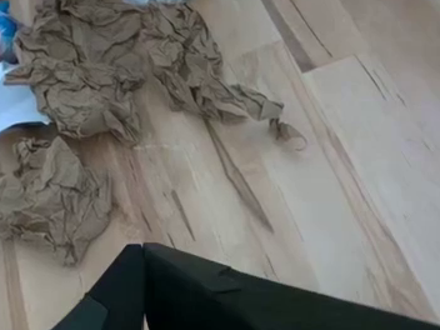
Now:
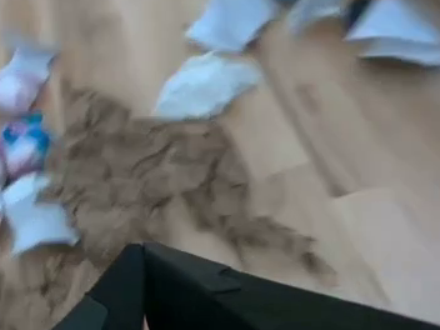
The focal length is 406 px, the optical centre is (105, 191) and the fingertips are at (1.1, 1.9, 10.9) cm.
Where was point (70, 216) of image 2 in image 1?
[41, 99]
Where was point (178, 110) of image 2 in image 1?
out of view
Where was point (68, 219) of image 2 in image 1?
[39, 102]
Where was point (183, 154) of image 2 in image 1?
[155, 32]
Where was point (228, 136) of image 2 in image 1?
[201, 18]
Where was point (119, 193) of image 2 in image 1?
[91, 76]
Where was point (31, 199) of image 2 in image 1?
[1, 86]
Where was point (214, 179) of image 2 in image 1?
[187, 53]
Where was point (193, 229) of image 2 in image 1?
[166, 108]
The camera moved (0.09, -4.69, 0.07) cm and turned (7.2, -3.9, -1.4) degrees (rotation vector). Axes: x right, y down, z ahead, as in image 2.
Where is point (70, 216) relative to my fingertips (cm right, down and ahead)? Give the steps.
Same point in image 1: (41, 99)
Lens distortion: small
Corrected for the turn = (41, 99) rotated by (-7.2, 3.9, 1.4) degrees = (72, 151)
Shift in y = 151 - 216 = -65 px
Pixels from centre = 151 - 191 = -40 px
Depth = (focal length * move down - pixels from centre * move ahead) / shift = (406 * (-4.69) - (-40) * 0.07) / (-65) = (-1904.14 - (-2.8)) / (-65) = -1901.34 / (-65) = 29.3 cm
Right of the camera = (x - centre x) * depth / focal length = (70 - 105) * 29.3 / 406 = -2.5 cm
Down from the camera = (y - centre y) * depth / focal length = (216 - 191) * 29.3 / 406 = 1.8 cm
Offset = (right, down, depth) - fingertips = (-2.5, 1.8, 29.3) - (1.1, 1.9, 10.9) = (-3.6, -0.1, 18.4) cm
Between the fingers? no
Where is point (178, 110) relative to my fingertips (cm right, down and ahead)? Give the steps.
Same point in image 1: out of view, so can't triangulate
Depth by eye ~ 32.3 cm
Right of the camera = (x - centre x) * depth / focal length = (178 - 105) * 32.3 / 406 = 5.8 cm
Down from the camera = (y - centre y) * depth / focal length = (110 - 191) * 32.3 / 406 = -6.4 cm
Offset = (right, down, depth) - fingertips = (5.8, -6.4, 32.3) - (1.1, 1.9, 10.9) = (4.7, -8.3, 21.4) cm
Between the fingers? no
